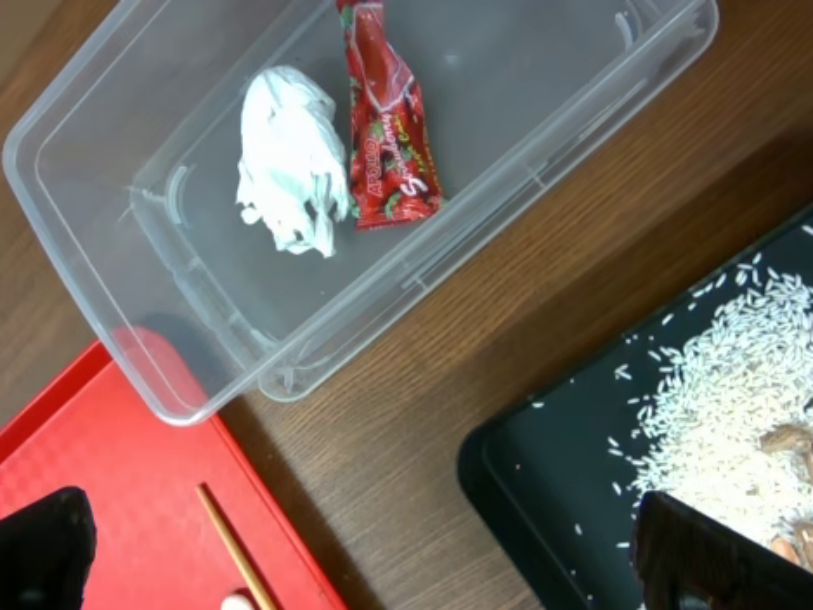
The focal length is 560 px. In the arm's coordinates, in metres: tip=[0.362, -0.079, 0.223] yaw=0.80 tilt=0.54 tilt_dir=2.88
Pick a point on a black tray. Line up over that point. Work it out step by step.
Black tray: at (538, 468)
Spot straight below the gripper: (479, 385)
Offset right in the picture ≈ 0.032 m
Offset up in the picture ≈ -0.044 m
Picture right, in the arm's axes = (cos(yaw), sin(yaw)) = (cos(0.80), sin(0.80)) = (0.697, 0.717)
Picture up, in the arm's axes = (-sin(yaw), cos(yaw)) = (-0.717, 0.697)
Move = offset right * picture right + offset up * picture up = 0.032 * (0.697, 0.717) + (-0.044) * (-0.717, 0.697) = (0.054, -0.008) m
Goal = tip + move = (0.362, -0.079) + (0.054, -0.008) = (0.416, -0.087) m
Distance to move = sqrt(0.054^2 + (-0.008)^2) = 0.055 m
Lined up to begin with (within 0.02 m)? 0.055 >= 0.02, so no
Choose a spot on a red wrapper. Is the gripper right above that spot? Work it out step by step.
Red wrapper: at (396, 184)
Spot straight below the gripper: (479, 385)
Offset right in the picture ≈ -0.043 m
Offset up in the picture ≈ 0.112 m
Picture right, in the arm's axes = (cos(yaw), sin(yaw)) = (cos(0.80), sin(0.80)) = (0.697, 0.717)
Picture up, in the arm's axes = (-sin(yaw), cos(yaw)) = (-0.717, 0.697)
Move = offset right * picture right + offset up * picture up = -0.043 * (0.697, 0.717) + 0.112 * (-0.717, 0.697) = (-0.110, 0.047) m
Goal = tip + move = (0.362, -0.079) + (-0.110, 0.047) = (0.252, -0.032) m
Distance to move = sqrt((-0.110)^2 + 0.047^2) = 0.120 m
Lined up (within 0.02 m)? 0.120 >= 0.02, so no
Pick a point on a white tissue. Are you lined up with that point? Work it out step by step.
White tissue: at (292, 155)
Spot straight below the gripper: (479, 385)
Offset right in the picture ≈ -0.101 m
Offset up in the picture ≈ 0.130 m
Picture right, in the arm's axes = (cos(yaw), sin(yaw)) = (cos(0.80), sin(0.80)) = (0.697, 0.717)
Picture up, in the arm's axes = (-sin(yaw), cos(yaw)) = (-0.717, 0.697)
Move = offset right * picture right + offset up * picture up = -0.101 * (0.697, 0.717) + 0.130 * (-0.717, 0.697) = (-0.164, 0.018) m
Goal = tip + move = (0.362, -0.079) + (-0.164, 0.018) = (0.198, -0.061) m
Distance to move = sqrt((-0.164)^2 + 0.018^2) = 0.165 m
Lined up (within 0.02 m)? 0.165 >= 0.02, so no
